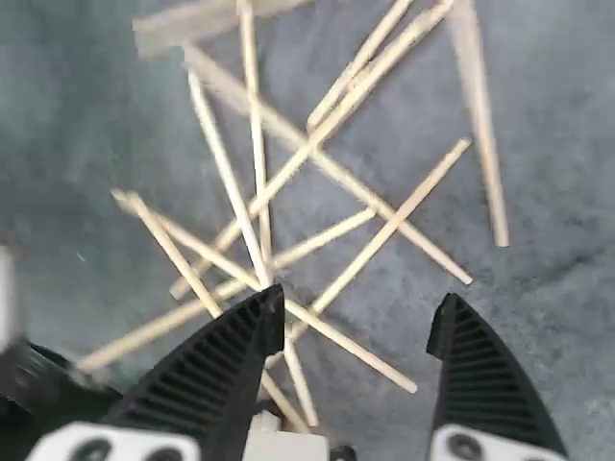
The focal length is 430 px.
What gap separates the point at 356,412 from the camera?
0.254 meters

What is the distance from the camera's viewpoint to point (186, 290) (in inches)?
9.39

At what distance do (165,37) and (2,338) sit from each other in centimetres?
17.8

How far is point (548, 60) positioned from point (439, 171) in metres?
0.076

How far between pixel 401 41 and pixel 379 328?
15.2 cm

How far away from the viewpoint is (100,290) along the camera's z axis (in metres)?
0.238

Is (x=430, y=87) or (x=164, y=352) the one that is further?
(x=164, y=352)

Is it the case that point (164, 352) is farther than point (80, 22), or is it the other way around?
point (164, 352)

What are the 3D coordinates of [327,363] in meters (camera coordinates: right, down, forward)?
(0.005, 0.076, 0.248)

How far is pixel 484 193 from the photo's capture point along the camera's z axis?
0.759 ft

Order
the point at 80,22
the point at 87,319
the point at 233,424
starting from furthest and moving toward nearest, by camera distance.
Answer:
1. the point at 87,319
2. the point at 80,22
3. the point at 233,424

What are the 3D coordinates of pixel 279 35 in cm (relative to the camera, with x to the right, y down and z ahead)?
(-1.9, -9.8, 21.6)

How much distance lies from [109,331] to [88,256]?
43 mm

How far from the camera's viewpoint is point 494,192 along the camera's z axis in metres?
0.231

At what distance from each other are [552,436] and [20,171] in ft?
0.839

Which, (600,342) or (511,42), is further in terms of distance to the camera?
(600,342)

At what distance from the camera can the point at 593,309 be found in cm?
24.2

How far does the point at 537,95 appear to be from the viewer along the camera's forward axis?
222 mm

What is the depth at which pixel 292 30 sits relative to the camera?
0.708 feet

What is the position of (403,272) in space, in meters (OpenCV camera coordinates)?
(0.047, 0.023, 0.238)

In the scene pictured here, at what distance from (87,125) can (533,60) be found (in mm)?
229

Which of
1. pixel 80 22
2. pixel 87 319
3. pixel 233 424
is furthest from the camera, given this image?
pixel 87 319

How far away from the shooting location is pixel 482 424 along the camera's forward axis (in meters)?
0.081
